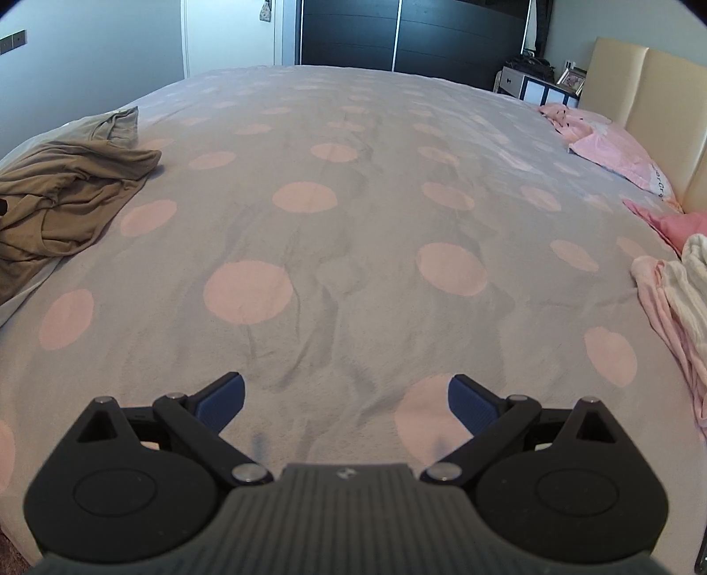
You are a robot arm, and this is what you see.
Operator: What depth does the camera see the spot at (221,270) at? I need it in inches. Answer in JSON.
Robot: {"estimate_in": 10.3}
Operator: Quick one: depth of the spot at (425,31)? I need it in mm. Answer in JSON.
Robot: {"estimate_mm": 1684}
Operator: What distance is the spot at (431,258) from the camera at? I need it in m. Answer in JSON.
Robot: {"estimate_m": 0.296}
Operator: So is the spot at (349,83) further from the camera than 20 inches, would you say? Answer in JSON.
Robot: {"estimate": true}
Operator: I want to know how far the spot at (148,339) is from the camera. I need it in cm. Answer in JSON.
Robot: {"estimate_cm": 21.0}
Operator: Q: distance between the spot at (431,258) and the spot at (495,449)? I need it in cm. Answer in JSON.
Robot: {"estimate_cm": 24.7}
